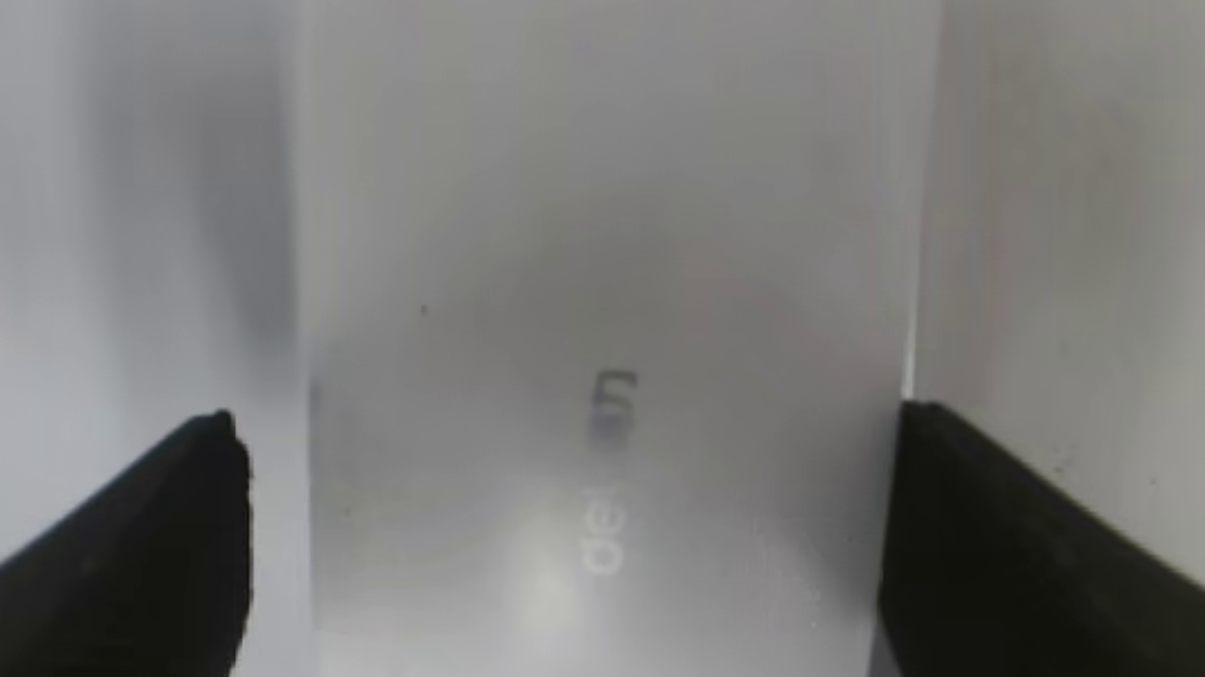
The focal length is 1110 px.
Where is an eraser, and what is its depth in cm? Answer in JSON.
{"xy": [614, 320], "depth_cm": 11.3}
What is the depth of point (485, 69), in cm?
10.7
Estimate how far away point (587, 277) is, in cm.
11.2
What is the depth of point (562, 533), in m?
0.12
